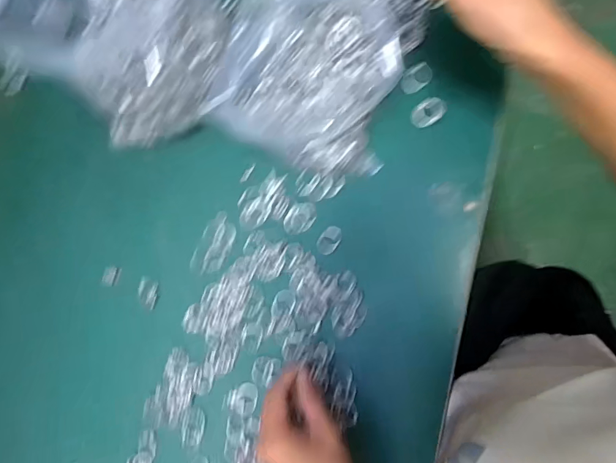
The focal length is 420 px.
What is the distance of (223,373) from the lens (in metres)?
0.427

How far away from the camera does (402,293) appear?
0.417 metres

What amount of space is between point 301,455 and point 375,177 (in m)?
0.257

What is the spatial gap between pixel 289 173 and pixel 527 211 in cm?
86.7

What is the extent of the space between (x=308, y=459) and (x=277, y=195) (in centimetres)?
24.3

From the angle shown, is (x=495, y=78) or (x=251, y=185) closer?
(x=495, y=78)

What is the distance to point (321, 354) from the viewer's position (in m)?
0.405

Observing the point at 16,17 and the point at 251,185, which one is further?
the point at 16,17

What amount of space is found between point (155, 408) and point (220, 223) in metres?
0.203

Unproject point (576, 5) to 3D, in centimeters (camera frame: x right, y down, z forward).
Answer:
(71.2, -59.8, 108.7)

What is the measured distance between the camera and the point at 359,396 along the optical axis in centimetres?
40.4

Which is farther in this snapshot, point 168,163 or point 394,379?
point 168,163

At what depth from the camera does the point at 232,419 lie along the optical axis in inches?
16.49

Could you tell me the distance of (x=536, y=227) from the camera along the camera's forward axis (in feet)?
3.443

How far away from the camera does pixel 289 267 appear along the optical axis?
42.1 centimetres

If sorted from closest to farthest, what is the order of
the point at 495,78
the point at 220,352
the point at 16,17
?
the point at 495,78, the point at 220,352, the point at 16,17

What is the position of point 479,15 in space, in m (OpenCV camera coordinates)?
(0.116, -0.145, 0.280)

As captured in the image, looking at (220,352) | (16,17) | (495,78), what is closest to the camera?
(495,78)

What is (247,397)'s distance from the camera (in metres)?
0.421

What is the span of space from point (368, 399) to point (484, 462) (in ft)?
0.574

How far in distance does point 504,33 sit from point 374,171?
17.0 centimetres

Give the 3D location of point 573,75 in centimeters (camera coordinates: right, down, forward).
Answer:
(17.9, -10.5, 27.5)

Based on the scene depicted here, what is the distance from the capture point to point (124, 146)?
45.9 cm
